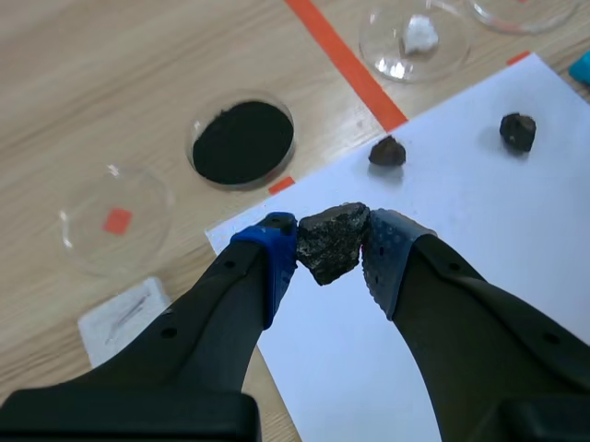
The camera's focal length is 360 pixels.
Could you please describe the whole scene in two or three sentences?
A gripper with blue-tipped fingers is holding a dark, rough rock above a white sheet on a light wooden table. Two more dark lumps rest on the sheet, and several round clear dishes sit nearby, one with a black powder-like fill and one with a whitish lump. Strips of orange-red tape mark the tabletop.
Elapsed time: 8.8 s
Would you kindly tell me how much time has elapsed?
The elapsed time is 8.8 s.
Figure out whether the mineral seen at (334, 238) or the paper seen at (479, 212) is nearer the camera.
mineral
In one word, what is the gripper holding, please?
Rock
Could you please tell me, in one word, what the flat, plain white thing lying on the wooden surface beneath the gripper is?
Paper
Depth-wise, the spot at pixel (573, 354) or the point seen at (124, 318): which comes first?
spot at pixel (573, 354)
